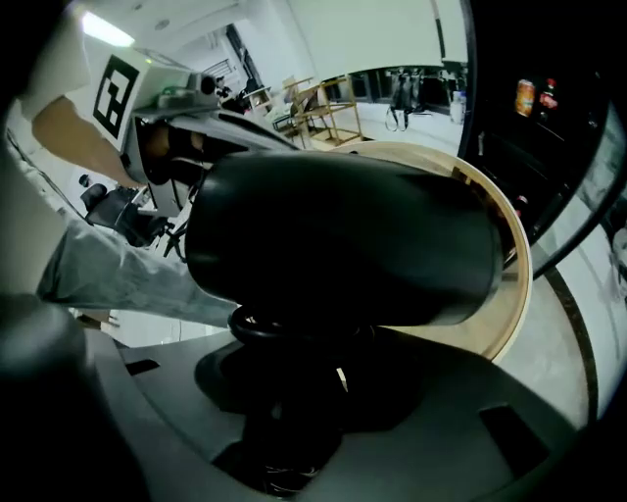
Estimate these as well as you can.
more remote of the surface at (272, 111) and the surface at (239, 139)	surface at (272, 111)
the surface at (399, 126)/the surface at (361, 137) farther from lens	surface at (361, 137)
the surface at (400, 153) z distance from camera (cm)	37.7
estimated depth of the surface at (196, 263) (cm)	7.8
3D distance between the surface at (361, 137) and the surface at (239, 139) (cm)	156.4
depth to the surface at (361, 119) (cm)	111.9
